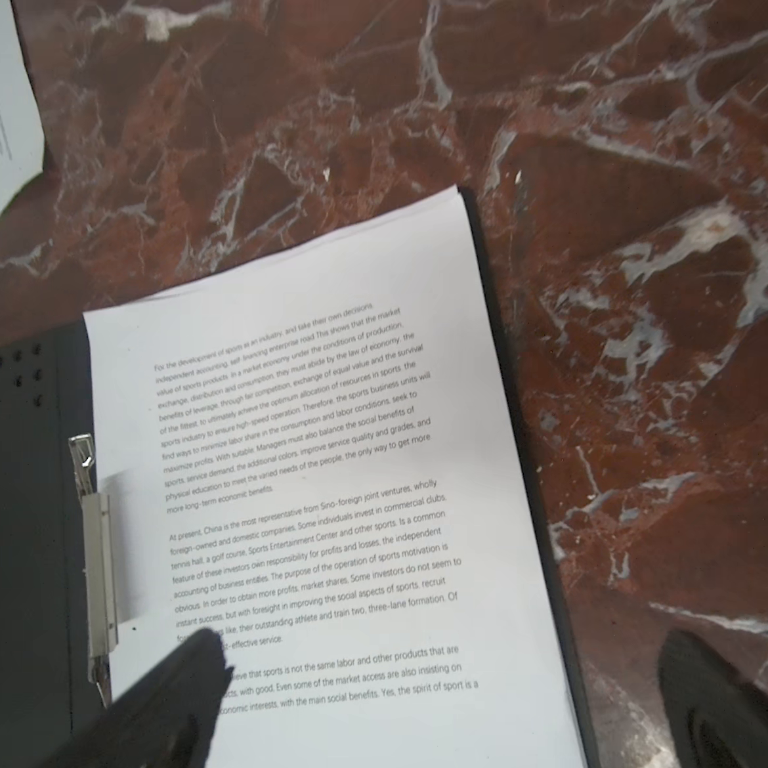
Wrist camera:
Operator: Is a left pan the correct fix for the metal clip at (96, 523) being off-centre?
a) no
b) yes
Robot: b)
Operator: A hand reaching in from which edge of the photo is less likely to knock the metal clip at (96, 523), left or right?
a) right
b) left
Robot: a)
